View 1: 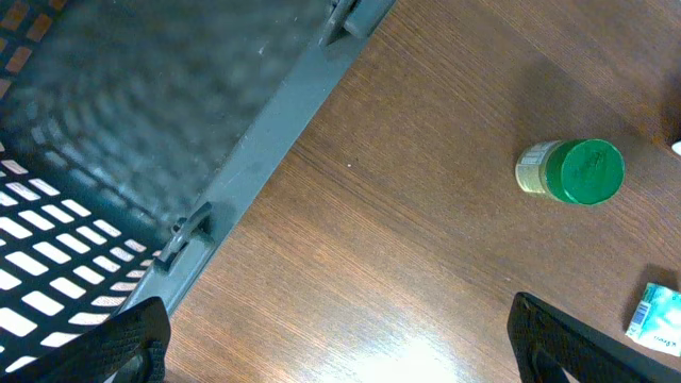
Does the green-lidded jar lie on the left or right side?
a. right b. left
a

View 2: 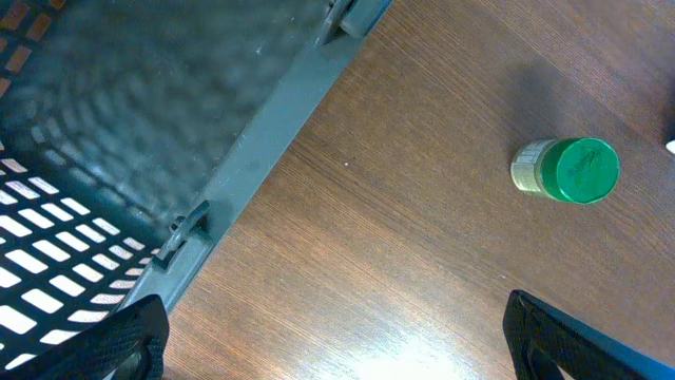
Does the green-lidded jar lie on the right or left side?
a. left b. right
b

